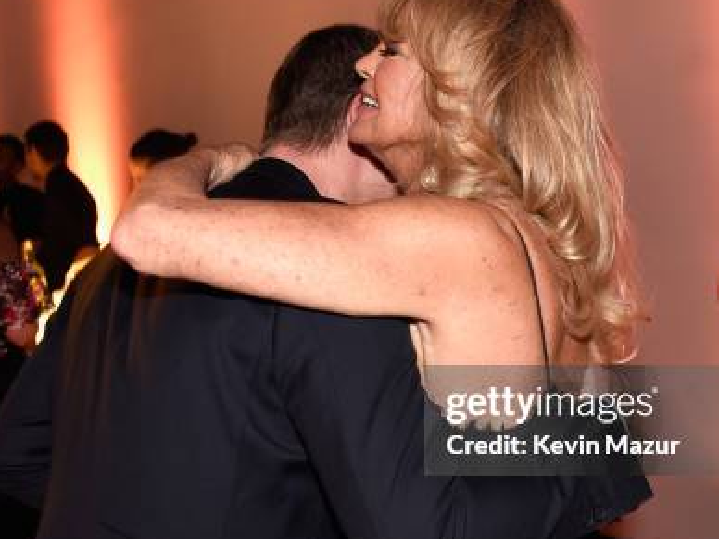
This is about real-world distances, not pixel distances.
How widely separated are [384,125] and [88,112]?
21.8 feet

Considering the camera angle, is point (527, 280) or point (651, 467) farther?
point (651, 467)

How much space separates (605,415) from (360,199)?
0.46 m

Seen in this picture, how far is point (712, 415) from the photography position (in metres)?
4.05

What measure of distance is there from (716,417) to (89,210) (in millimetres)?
2898

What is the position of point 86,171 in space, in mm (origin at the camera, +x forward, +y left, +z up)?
(7632, 2002, 719)

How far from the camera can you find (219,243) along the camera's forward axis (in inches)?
42.3

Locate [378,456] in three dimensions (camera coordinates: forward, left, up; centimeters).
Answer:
(105, -2, -19)

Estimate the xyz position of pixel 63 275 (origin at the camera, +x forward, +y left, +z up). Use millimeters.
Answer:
(4861, 1383, -26)

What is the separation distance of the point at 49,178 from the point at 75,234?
1.18 ft

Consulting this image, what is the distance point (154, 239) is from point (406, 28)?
41 centimetres

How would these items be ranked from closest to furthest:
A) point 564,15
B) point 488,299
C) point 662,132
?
point 488,299 → point 564,15 → point 662,132

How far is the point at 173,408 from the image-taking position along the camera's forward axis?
1.18 m

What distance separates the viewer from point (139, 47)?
7.00 m

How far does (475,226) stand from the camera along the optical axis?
1.10m

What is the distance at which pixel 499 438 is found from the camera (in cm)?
117

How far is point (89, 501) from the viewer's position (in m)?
1.26

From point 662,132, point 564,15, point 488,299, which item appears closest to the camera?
point 488,299

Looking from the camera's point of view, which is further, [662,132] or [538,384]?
[662,132]

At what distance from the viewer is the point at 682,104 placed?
398 cm

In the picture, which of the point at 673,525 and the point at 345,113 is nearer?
the point at 345,113

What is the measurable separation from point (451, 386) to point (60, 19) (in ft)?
24.0

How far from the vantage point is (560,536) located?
1128mm
